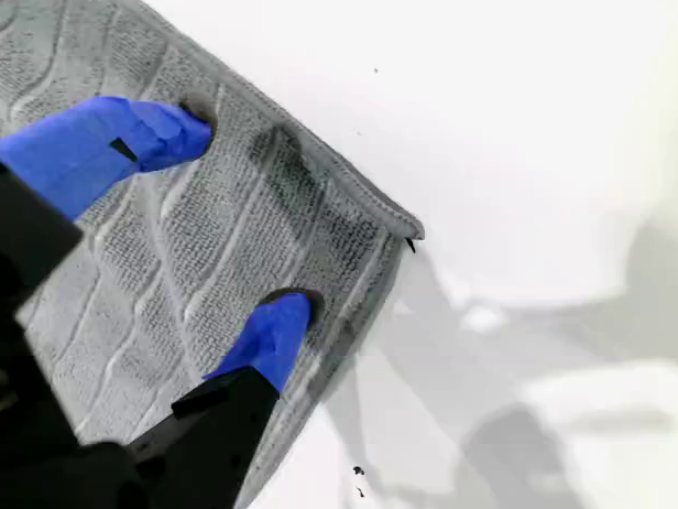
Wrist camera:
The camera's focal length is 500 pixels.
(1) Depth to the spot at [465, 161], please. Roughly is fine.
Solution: The spot at [465, 161] sits about 13 centimeters away.
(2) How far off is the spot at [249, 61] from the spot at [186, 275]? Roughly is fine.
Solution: That's roughly 8 centimeters.
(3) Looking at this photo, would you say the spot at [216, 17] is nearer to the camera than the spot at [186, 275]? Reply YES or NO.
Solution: YES
